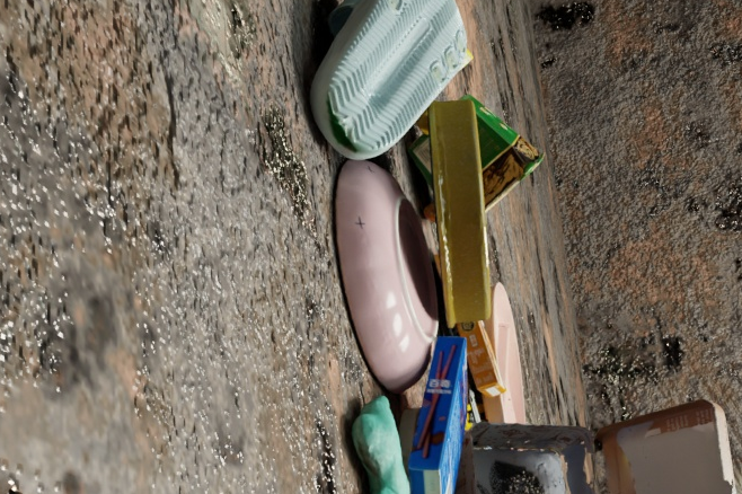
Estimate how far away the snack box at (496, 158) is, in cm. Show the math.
Edges: (421, 116), (511, 189)
True size parallel to the image plane ≈ 12.2 cm
Size in the image = √((511 - 421)² + (189 - 116)²) = 116 px
Focal length ≈ 1030 px
Depth = focal length · true size / size in the image = 1030 · 12.2 / 116 = 108.3 cm
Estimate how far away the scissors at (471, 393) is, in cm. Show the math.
Edges: (457, 325), (471, 429)
True size parallel to the image plane ≈ 10.9 cm
Size in the image = √((471 - 457)² + (429 - 325)²) = 105 px
Depth = focal length · true size / size in the image = 1030 · 10.9 / 105 = 106.9 cm
